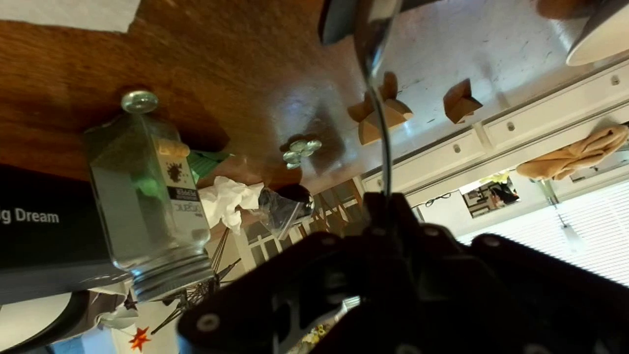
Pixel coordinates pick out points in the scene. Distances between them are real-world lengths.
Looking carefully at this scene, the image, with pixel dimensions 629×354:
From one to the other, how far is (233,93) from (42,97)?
0.324 ft

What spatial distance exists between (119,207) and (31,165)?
81 mm

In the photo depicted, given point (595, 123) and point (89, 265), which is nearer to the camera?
point (89, 265)

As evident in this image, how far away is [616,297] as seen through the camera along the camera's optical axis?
0.311 feet

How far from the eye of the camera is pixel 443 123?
1.886 ft

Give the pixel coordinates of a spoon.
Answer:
(371, 44)

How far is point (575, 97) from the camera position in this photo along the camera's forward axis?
163.8 centimetres

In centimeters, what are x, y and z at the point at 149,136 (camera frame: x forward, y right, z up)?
(20.7, -9.6, 2.4)

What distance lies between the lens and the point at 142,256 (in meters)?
0.187

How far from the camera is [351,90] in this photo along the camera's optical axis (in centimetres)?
30.0

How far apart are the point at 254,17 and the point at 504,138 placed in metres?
1.820

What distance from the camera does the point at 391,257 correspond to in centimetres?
10.5

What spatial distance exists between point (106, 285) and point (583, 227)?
217.7 centimetres

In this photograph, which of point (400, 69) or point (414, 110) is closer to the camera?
point (400, 69)

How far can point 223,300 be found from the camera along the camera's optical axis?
0.092 metres

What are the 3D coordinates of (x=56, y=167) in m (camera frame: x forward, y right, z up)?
(0.241, -0.174, 0.007)

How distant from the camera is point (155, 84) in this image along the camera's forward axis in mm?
192
